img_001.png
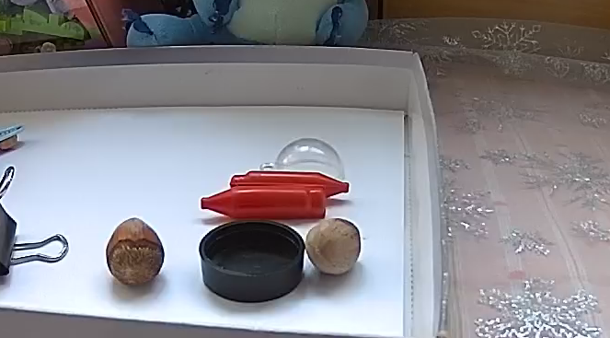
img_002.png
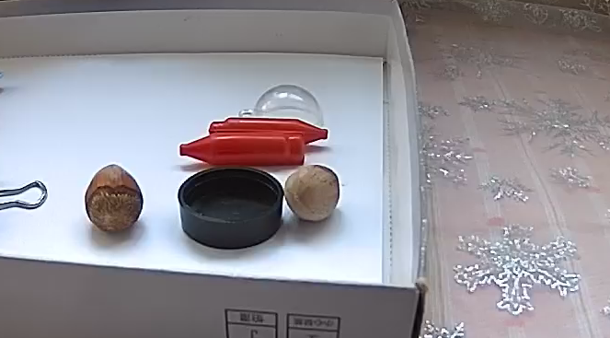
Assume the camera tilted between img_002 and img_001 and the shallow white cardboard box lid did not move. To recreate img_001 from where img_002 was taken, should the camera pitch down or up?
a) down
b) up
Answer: b) up
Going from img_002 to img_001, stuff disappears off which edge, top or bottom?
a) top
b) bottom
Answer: b) bottom
